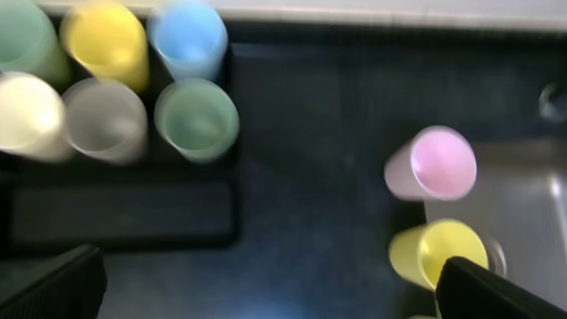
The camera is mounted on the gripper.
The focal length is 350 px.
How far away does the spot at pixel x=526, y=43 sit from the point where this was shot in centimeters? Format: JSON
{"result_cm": 53.3}
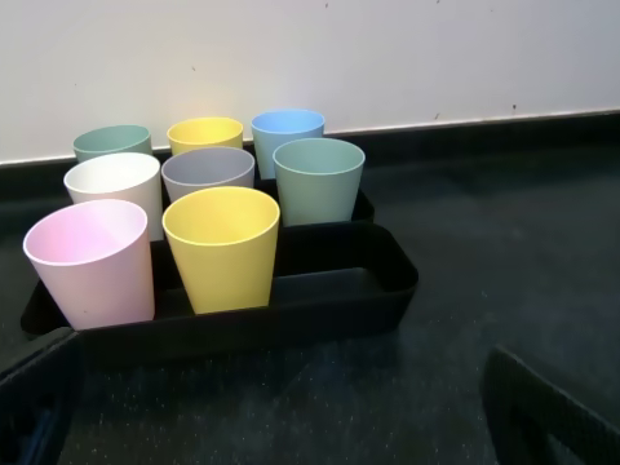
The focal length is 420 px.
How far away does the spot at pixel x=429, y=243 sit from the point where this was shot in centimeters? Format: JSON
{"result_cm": 39.5}
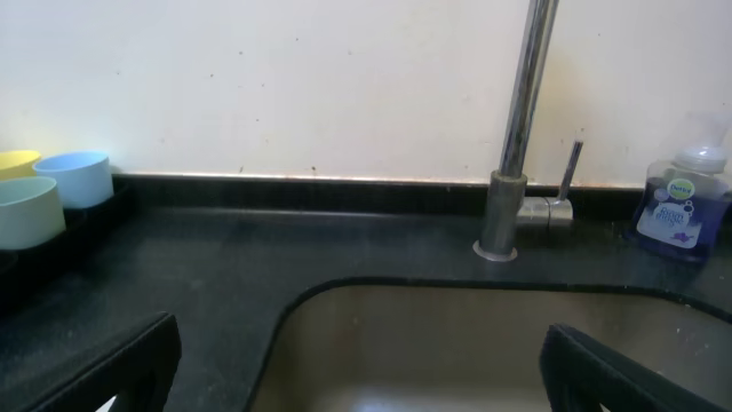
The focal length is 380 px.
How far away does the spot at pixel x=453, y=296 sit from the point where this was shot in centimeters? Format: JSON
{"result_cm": 38.0}
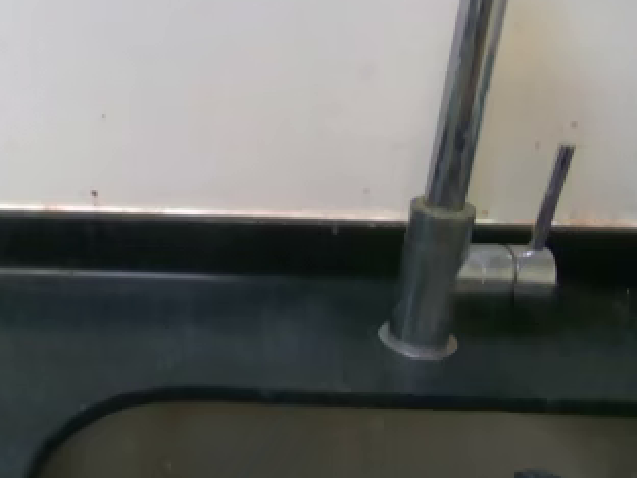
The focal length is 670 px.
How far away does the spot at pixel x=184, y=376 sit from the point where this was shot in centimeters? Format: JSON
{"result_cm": 38.5}
